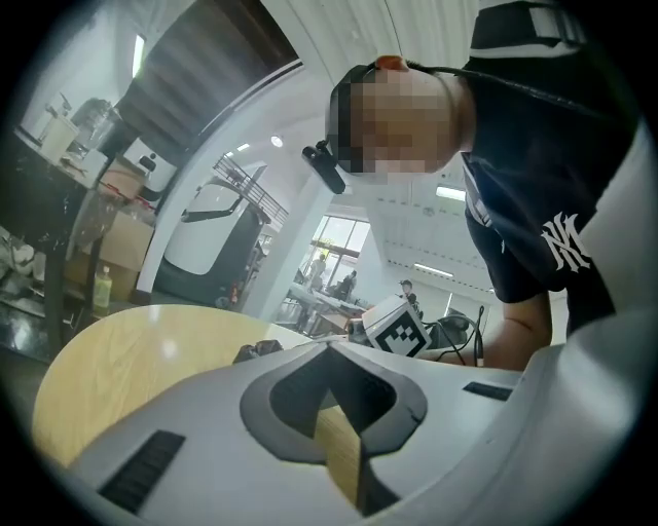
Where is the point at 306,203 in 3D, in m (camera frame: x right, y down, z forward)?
(-0.206, -0.553, 1.346)

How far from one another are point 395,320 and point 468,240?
3.766m

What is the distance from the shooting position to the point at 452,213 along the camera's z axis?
7.235 ft

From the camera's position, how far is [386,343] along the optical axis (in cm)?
15.4

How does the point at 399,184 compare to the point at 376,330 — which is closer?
the point at 376,330

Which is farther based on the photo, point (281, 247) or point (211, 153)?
point (281, 247)

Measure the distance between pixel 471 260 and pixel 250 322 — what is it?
184.35 inches

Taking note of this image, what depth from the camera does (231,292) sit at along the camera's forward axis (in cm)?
131.2

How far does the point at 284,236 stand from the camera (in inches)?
52.15

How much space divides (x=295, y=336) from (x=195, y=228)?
113.8 centimetres

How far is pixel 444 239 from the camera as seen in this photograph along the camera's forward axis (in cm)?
301.6

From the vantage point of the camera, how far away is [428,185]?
6.525ft

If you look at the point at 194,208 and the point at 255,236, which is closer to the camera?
the point at 194,208

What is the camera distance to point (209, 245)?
1.054 meters

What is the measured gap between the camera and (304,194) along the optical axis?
139.9 centimetres

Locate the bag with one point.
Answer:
(258, 352)

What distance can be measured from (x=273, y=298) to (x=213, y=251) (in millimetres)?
636

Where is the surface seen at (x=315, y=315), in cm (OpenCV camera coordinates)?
(-11.9, 41.3, 122.7)
